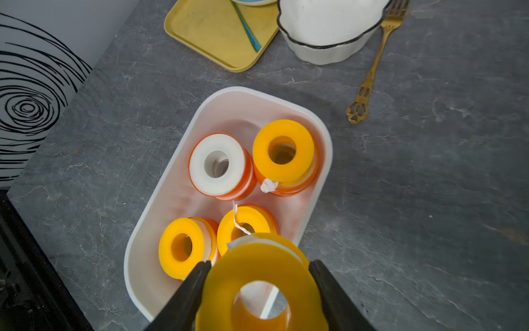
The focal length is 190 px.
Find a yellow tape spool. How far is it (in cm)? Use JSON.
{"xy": [252, 215], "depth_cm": 19.4}
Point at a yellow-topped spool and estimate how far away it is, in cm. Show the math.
Location: (265, 260)
Endpoints: (205, 282), (315, 282)
Size in the image = 315 - 205 = 110 px
Actual size ≈ 4.7 cm
Distance from the camera = focal length * actual size / size in the image = 190 * 4.7 / 110 = 8.1 cm
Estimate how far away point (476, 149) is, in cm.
20.2
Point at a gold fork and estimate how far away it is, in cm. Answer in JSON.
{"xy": [357, 111], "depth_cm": 24.2}
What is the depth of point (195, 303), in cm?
7.3
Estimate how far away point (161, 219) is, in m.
0.23
